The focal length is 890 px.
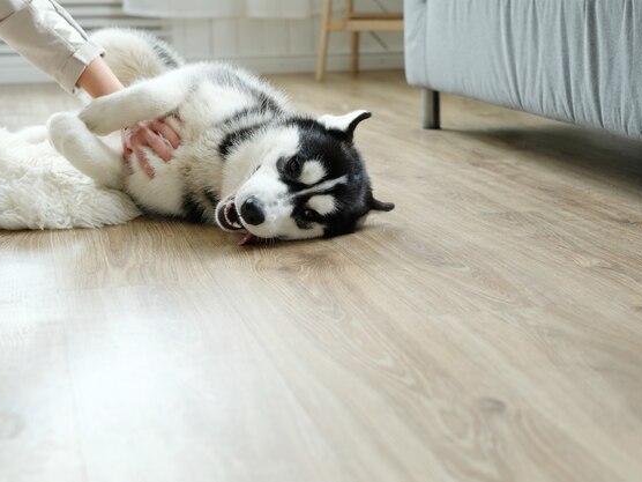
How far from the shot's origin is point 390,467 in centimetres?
96

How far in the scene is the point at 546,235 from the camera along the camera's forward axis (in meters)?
1.92

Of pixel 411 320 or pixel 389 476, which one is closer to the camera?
pixel 389 476

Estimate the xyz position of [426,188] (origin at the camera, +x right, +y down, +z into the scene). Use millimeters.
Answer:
(285, -140, 2395)

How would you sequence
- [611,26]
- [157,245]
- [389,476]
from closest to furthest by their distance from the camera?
[389,476]
[157,245]
[611,26]

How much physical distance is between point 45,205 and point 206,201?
14.0 inches

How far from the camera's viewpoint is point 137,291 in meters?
1.55

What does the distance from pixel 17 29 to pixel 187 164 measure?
0.56 metres

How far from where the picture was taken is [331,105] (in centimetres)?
408

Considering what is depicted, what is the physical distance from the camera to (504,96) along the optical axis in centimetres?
285

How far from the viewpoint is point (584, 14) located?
232cm

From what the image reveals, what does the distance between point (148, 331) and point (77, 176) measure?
3.02 ft

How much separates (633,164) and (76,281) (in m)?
1.78

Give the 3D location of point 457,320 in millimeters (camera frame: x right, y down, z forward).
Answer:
(217, 126, 1406)

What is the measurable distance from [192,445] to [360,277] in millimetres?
692

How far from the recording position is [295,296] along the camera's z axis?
1.53m

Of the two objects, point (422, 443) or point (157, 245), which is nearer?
point (422, 443)

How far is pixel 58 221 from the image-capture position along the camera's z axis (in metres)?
1.97

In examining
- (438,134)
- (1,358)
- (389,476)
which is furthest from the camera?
(438,134)

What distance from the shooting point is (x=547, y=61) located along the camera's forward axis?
8.32 feet

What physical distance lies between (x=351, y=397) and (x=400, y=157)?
1.78m

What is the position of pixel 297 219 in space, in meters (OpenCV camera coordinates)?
(-0.05, -0.05, 1.84)

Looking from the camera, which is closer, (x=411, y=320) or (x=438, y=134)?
(x=411, y=320)
